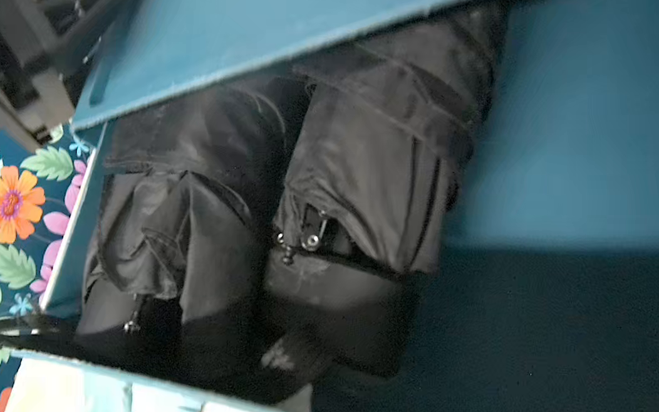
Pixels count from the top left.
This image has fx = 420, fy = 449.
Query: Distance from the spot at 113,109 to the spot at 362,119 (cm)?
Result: 8.5 centimetres
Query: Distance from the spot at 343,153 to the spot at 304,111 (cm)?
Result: 2.9 centimetres
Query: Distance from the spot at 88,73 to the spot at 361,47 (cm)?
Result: 10.8 centimetres
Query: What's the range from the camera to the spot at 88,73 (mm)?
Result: 149 millimetres
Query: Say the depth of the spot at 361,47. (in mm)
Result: 110 millimetres
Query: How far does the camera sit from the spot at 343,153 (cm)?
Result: 10.5 centimetres
